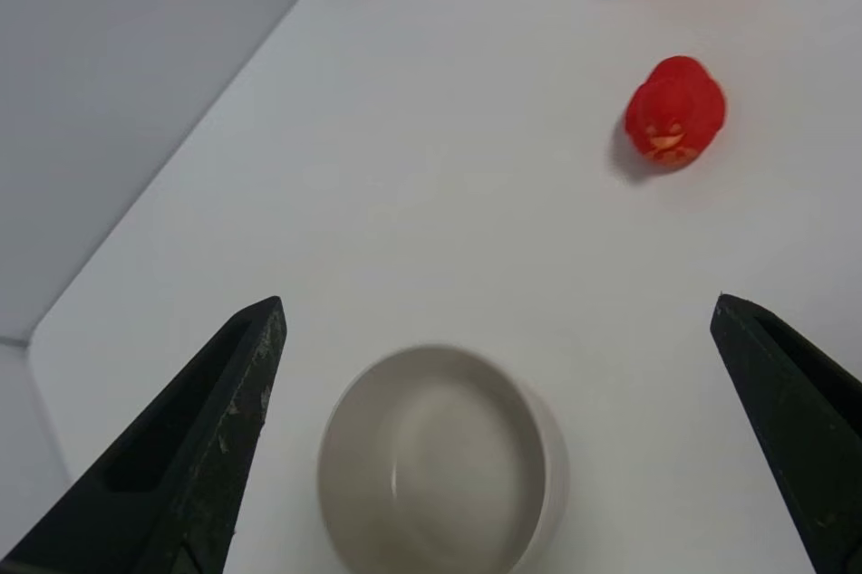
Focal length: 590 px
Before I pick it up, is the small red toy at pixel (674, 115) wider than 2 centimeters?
yes
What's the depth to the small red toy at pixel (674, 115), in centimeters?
25.8
